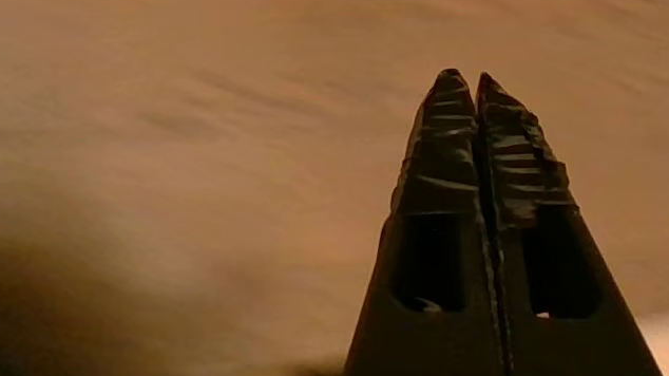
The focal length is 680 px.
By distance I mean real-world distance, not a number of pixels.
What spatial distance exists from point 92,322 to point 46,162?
0.499ft

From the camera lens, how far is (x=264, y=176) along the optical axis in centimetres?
67.2

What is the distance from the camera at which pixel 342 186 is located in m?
0.68

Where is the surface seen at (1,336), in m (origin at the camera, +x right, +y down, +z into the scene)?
(-0.286, 0.127, 0.636)

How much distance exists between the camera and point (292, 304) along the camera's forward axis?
665 mm

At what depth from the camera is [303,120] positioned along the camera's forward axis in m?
0.68

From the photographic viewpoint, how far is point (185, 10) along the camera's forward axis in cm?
67.9

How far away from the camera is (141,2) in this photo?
2.217ft

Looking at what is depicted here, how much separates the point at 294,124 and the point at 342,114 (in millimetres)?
48

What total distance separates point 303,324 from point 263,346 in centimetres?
4.2

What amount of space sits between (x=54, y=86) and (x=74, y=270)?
0.17 meters

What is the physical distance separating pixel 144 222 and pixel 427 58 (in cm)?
32.1

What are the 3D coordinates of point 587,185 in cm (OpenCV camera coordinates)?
(27.2, -0.3, 70.6)

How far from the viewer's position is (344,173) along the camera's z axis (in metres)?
0.68

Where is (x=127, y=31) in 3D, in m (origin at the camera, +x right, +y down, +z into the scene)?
(-0.197, -0.152, 0.672)

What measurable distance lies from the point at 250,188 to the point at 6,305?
233 millimetres

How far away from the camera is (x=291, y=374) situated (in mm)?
659

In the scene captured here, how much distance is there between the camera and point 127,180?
0.66 m
